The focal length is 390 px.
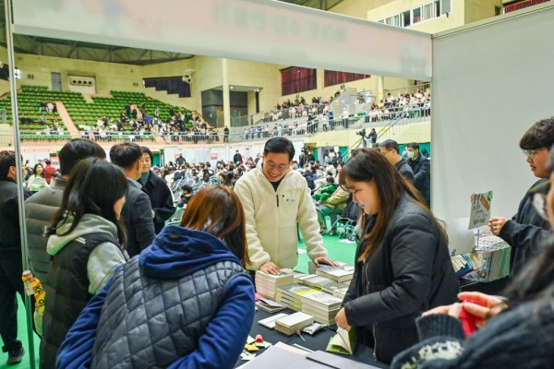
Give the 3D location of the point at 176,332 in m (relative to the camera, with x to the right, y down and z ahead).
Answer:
(-0.22, 0.33, 0.88)

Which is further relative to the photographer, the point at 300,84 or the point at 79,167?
the point at 300,84

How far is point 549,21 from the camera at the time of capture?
2.62 m

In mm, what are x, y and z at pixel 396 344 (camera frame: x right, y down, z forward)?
(390, 522, 1285)

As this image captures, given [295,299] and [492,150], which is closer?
[295,299]

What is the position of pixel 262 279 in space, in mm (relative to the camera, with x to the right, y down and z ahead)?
(-69, 464, 1913)

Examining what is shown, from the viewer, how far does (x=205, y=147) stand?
19.1 m

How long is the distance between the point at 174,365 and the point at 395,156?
397cm

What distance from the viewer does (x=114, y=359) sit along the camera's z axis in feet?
2.85

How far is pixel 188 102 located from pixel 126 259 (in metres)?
27.0

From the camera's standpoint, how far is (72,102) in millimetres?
23156

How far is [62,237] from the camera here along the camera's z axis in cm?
132

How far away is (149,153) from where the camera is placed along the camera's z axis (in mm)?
3145

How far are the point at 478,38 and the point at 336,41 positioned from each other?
49.7 inches

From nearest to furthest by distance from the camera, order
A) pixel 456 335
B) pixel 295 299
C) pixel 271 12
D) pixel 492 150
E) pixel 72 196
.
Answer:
pixel 456 335, pixel 72 196, pixel 295 299, pixel 271 12, pixel 492 150

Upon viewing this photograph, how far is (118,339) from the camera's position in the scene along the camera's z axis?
89cm

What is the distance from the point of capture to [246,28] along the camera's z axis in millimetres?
2180

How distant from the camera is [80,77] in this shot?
82.0 feet

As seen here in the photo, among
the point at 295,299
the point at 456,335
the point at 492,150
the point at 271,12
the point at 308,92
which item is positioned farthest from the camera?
the point at 308,92

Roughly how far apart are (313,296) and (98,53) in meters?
29.0

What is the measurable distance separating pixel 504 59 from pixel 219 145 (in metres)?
17.7

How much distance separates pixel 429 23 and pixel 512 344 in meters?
18.0

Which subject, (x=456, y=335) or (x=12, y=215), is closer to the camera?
(x=456, y=335)
